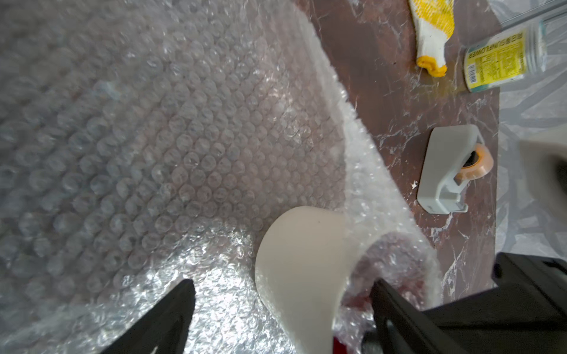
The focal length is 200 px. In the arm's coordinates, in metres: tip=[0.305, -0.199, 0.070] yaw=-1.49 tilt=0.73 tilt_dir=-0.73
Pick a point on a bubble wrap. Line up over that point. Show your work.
Bubble wrap: at (180, 124)
Where the gripper would land: (237, 250)
Error right in the image ≈ -0.038 m
Error up in the image ≈ 0.081 m
Image right, in the arm's axes = (cos(yaw), sin(yaw)) = (cos(-1.49), sin(-1.49)) = (0.081, -0.997)
Image up, in the arm's axes = (-sin(yaw), cos(yaw)) = (0.997, 0.081)
Move = error right × image right + error up × image up = -0.038 × (0.081, -0.997) + 0.081 × (0.997, 0.081) = (0.078, 0.044) m
Goal = tip + move = (0.305, -0.199) + (0.078, 0.044) = (0.383, -0.155) m
Distance to move = √(0.078² + 0.044²) = 0.090 m
Lined up already (within 0.02 m)? 0.090 ≥ 0.02, so no
